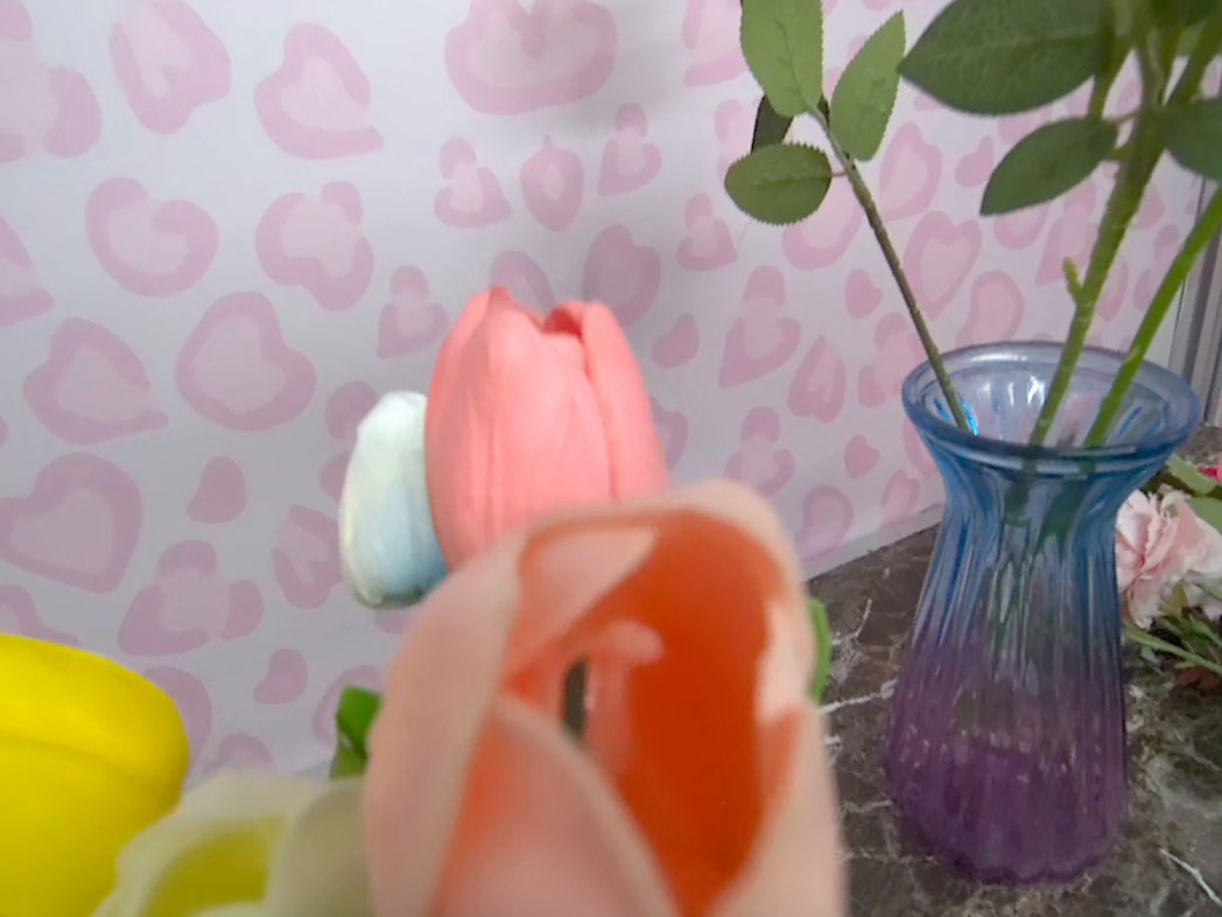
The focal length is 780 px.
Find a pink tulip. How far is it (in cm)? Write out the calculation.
Pixel: (538, 404)
Endpoints: (425, 447), (638, 367)
Size in pixels = √((638 - 425)² + (447 - 367)²) = 228 px
Physical size ≈ 3.1 cm
Depth = focal length · physical size / size in pixels = 780 · 3.1 / 228 = 10.6 cm
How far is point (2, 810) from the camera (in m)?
0.088
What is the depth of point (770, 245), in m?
0.538
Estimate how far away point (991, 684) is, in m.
0.340
